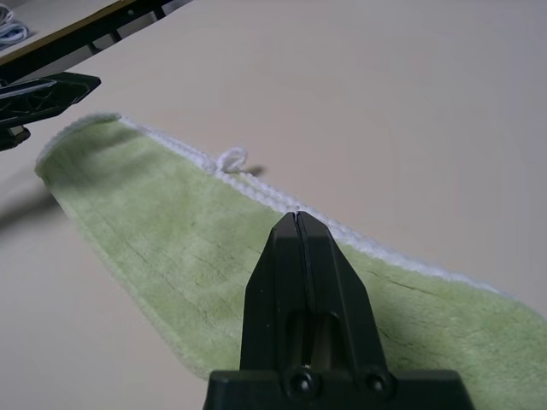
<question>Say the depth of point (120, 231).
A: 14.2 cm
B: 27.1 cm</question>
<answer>B</answer>
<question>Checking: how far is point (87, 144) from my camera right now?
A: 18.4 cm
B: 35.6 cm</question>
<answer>B</answer>
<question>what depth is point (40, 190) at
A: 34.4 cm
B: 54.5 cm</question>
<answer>A</answer>
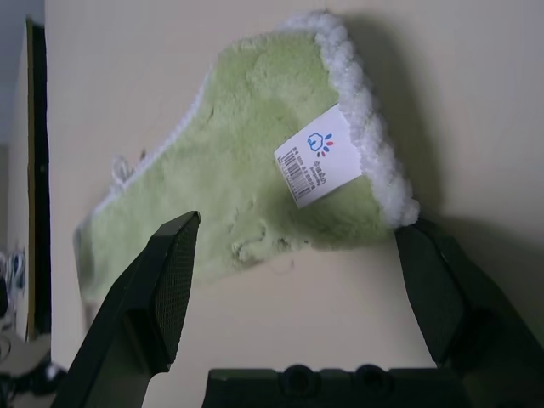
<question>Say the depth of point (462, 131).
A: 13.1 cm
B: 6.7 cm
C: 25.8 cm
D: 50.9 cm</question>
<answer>A</answer>
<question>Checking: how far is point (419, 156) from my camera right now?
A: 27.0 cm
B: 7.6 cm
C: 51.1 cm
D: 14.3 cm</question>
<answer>D</answer>
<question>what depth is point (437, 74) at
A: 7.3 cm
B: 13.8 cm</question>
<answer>B</answer>
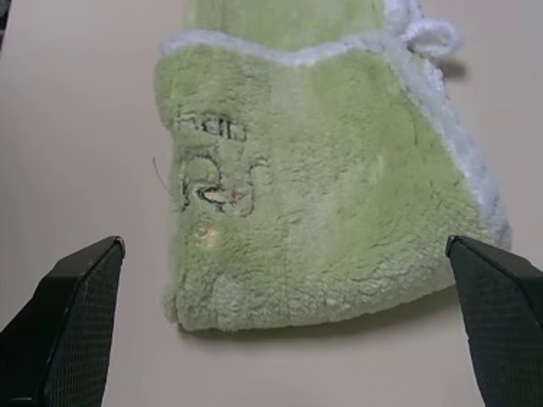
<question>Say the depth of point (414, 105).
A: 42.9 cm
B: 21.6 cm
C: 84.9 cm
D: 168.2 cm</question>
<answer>B</answer>
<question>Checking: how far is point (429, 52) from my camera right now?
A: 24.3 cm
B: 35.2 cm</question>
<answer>A</answer>
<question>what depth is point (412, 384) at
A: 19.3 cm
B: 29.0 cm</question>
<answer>A</answer>
